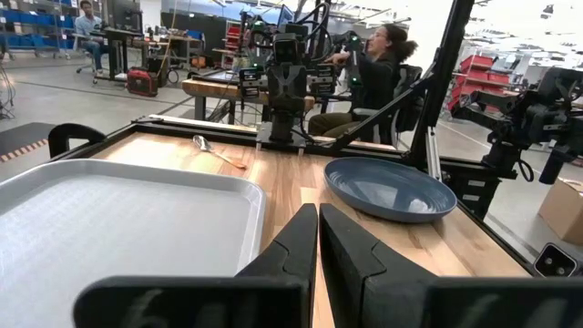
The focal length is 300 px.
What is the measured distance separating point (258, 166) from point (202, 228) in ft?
0.851

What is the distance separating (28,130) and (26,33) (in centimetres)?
329.4

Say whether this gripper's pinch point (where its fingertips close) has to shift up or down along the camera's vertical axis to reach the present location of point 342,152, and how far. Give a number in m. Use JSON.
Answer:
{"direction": "up", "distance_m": 0.055}

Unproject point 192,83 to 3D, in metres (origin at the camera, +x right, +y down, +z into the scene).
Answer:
(-0.588, -0.484, 1.715)

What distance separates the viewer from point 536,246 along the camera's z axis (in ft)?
7.322

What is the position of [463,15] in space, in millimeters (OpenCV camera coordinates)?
(378, -335, 650)

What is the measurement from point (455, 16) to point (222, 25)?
5.099 m

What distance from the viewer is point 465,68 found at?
15.790ft

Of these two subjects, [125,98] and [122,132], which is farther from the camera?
[125,98]

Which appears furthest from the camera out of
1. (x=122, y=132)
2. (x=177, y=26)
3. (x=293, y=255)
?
(x=177, y=26)

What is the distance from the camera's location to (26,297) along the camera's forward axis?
0.877 ft

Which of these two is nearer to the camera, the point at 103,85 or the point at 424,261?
the point at 424,261

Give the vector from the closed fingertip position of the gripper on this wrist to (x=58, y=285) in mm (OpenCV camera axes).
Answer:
(-239, 97, 174)

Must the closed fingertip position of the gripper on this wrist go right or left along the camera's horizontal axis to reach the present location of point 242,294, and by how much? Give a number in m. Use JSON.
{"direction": "left", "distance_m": 0.016}

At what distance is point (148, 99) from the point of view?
4.591m

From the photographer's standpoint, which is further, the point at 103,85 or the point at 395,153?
the point at 103,85

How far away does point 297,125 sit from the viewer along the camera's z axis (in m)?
0.807

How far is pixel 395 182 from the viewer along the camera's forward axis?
66.7cm

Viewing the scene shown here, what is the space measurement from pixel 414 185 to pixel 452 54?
0.323 meters

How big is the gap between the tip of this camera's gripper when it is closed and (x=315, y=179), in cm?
51.2

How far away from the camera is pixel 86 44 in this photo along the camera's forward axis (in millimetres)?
5047

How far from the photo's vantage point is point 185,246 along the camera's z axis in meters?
0.365

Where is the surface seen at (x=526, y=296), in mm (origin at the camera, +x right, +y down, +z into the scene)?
(28, 16, 36)

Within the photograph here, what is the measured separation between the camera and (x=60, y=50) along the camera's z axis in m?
5.166

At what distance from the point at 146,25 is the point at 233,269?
5801 millimetres

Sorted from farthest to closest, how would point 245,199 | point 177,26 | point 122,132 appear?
1. point 177,26
2. point 122,132
3. point 245,199

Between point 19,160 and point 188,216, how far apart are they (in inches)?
109.83
